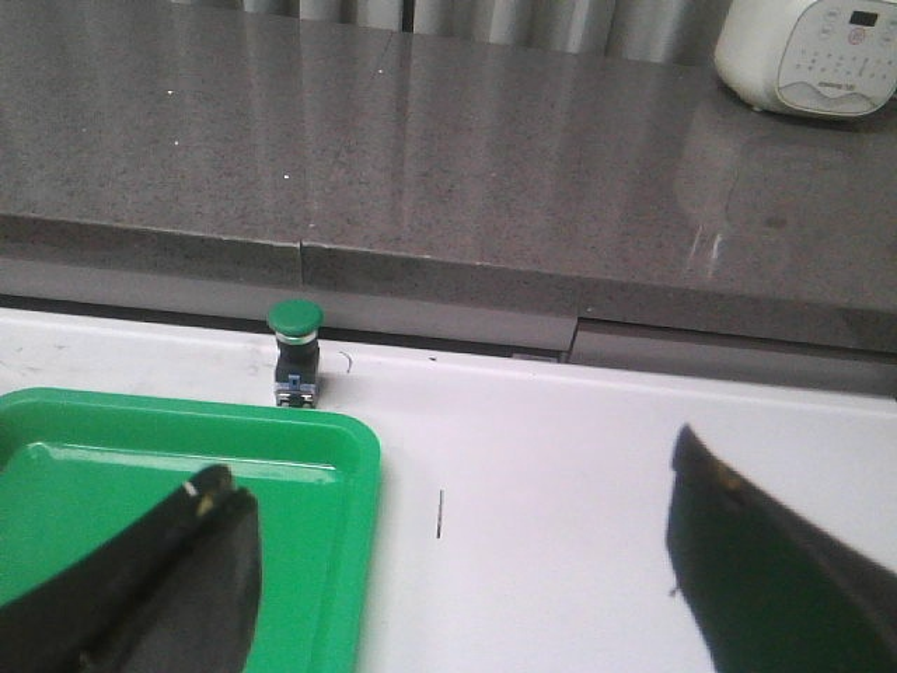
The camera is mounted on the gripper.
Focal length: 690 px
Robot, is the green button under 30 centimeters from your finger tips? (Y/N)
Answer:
N
